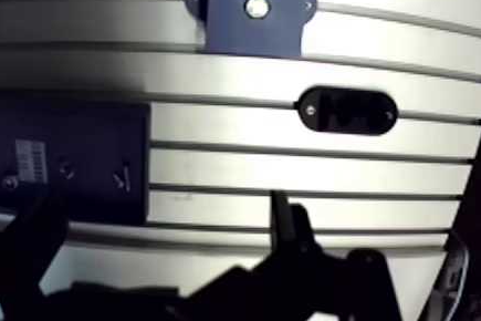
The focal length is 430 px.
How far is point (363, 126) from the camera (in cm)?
40.2
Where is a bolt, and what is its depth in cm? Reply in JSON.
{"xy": [257, 2], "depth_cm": 30.4}
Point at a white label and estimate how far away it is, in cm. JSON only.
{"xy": [30, 148], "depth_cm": 41.5}
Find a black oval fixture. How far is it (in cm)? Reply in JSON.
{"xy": [347, 111], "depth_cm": 39.9}
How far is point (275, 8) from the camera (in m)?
0.306
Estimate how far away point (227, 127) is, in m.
0.422
